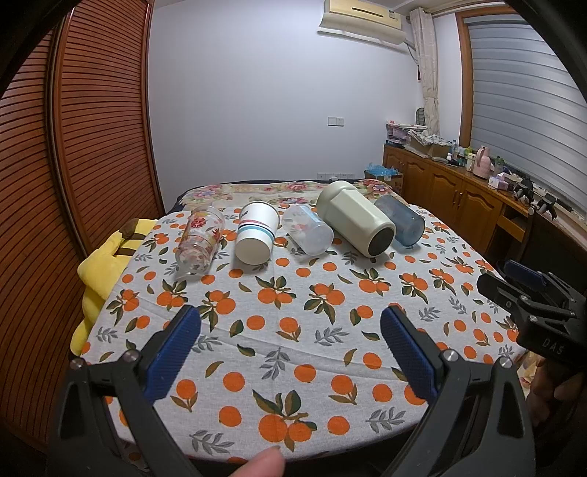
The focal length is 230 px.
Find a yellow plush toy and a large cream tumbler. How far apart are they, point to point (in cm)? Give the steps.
Yellow plush toy: at (101, 270), depth ≈ 38.8 cm
Large cream tumbler: at (343, 207), depth ≈ 35.6 cm
Offset across the image ≈ 54.8 cm
Depth offset = 38.8 - 35.6 = 3.2 cm
Distance = sqrt(offset across the image^2 + depth offset^2) = sqrt(54.8^2 + 3.2^2) = 54.9 cm
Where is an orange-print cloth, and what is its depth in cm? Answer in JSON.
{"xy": [290, 363], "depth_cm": 19.8}
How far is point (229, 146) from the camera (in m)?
1.993
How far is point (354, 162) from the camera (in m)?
2.283
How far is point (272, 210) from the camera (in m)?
0.358
